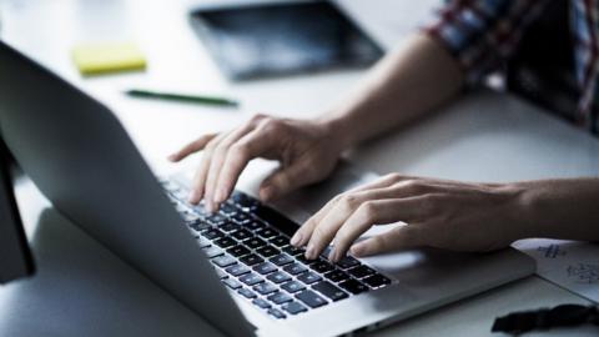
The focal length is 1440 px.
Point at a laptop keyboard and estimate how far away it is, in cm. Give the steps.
Position in the image: (270, 256)
Endpoints: (162, 184), (377, 288)
Apparent size = √((377 − 162)² + (288 − 184)²) = 239 px
Actual size ≈ 21.2 cm
Distance from the camera = focal length × actual size ÷ apparent size = 1440 × 21.2 ÷ 239 = 127.7 cm
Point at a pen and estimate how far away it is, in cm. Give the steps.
Position in the image: (182, 97)
Endpoints: (125, 91), (238, 104)
Apparent size = √((238 − 125)² + (104 − 91)²) = 114 px
Actual size ≈ 13.1 cm
Distance from the camera = focal length × actual size ÷ apparent size = 1440 × 13.1 ÷ 114 = 165.5 cm
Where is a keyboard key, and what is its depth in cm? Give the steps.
Position in the image: (276, 220)
Endpoints: (256, 207), (296, 230)
Apparent size = √((296 − 256)² + (230 − 207)²) = 46 px
Actual size ≈ 4.3 cm
Distance from the camera = focal length × actual size ÷ apparent size = 1440 × 4.3 ÷ 46 = 134.6 cm
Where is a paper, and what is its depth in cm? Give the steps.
Position in the image: (107, 58)
Endpoints: (74, 58), (145, 58)
Apparent size = 145 − 74 = 71 px
Actual size ≈ 8.7 cm
Distance from the camera = focal length × actual size ÷ apparent size = 1440 × 8.7 ÷ 71 = 176.5 cm
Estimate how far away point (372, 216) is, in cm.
125.5
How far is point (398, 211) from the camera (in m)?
1.26
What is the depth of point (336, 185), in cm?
145.5
